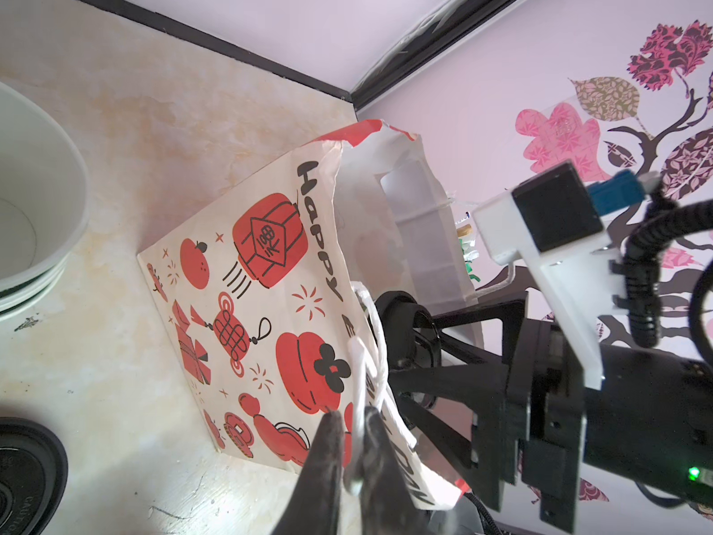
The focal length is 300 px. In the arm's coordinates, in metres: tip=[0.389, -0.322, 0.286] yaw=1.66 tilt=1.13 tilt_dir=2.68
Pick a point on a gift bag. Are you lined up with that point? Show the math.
Gift bag: at (258, 305)
Spot straight below the gripper: (111, 411)
Gap right in the picture ≈ 0.031 m
Gap up in the picture ≈ 0.063 m
Picture right, in the arm's axes = (cos(yaw), sin(yaw)) = (cos(1.66), sin(1.66)) = (-0.089, 0.996)
Picture up, in the arm's axes = (-sin(yaw), cos(yaw)) = (-0.996, -0.089)
Move = gap right × picture right + gap up × picture up = 0.031 × (-0.089, 0.996) + 0.063 × (-0.996, -0.089) = (-0.066, 0.025) m
Goal = tip + move = (0.389, -0.322) + (-0.066, 0.025) = (0.323, -0.297) m
Distance to move = √((-0.066)² + 0.025²) = 0.071 m
Lined up (within 0.02 m)? 0.071 ≥ 0.02, so no
